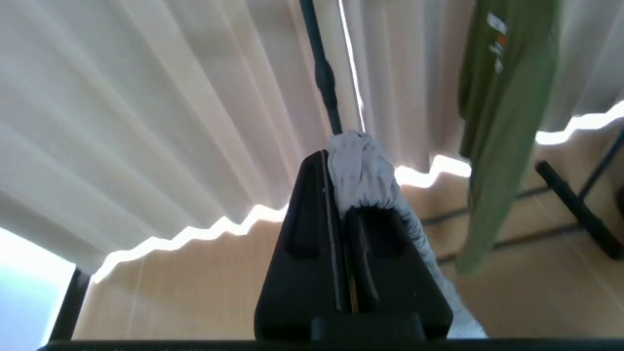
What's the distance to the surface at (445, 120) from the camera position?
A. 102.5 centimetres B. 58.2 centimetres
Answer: A
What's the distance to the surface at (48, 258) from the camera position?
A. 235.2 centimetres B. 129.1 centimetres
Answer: B
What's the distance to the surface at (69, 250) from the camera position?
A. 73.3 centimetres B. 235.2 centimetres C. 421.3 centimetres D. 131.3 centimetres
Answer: D
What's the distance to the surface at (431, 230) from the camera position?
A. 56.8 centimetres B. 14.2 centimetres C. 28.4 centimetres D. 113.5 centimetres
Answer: D
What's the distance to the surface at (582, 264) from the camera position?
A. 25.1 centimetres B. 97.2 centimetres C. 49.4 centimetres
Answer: B
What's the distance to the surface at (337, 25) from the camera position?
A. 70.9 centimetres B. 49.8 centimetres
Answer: A
